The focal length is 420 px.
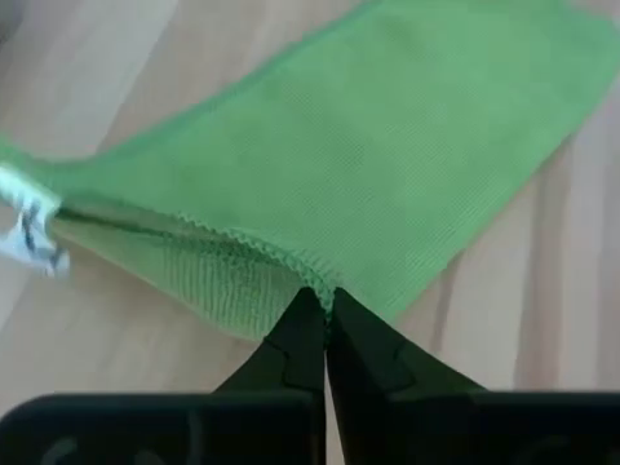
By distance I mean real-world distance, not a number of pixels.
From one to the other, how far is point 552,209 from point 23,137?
0.289m

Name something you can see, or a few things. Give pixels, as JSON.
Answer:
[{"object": "small white tag", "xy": [26, 222]}]

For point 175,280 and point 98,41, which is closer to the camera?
point 175,280

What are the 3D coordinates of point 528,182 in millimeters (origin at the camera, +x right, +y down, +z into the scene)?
(130, -30, 257)

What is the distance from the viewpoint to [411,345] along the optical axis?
0.074m

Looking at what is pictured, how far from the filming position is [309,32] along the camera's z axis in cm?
25.3

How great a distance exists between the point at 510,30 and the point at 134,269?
0.938ft

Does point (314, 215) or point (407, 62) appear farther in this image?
point (407, 62)

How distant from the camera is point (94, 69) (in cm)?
21.2

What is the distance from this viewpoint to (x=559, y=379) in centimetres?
22.2

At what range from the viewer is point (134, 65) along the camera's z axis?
0.218 m

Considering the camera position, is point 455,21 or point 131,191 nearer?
point 131,191

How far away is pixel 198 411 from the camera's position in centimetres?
3.4

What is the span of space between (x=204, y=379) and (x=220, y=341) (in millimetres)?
17

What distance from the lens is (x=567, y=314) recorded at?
235 millimetres

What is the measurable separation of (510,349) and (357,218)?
0.104 m

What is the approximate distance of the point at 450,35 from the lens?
27.6 cm

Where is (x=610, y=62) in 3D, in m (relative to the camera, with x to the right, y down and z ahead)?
(0.213, -0.121, 0.309)
